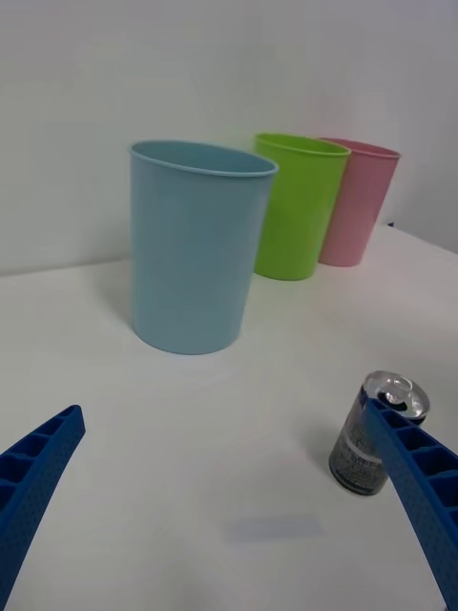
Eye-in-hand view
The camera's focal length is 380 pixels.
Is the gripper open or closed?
The gripper is open.

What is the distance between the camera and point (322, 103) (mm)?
approximately 731 mm

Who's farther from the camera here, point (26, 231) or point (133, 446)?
point (26, 231)

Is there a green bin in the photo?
Yes, there is.

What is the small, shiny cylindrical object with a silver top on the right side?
A drink can

